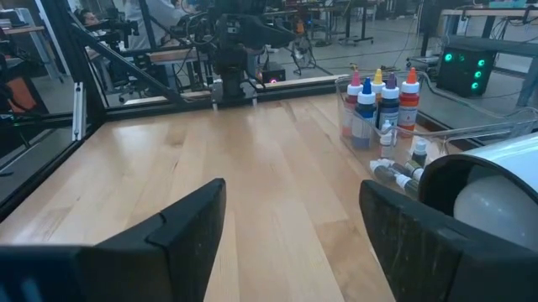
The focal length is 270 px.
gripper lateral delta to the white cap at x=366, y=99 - Right by 14.8 cm.
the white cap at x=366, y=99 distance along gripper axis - 33.9 cm.
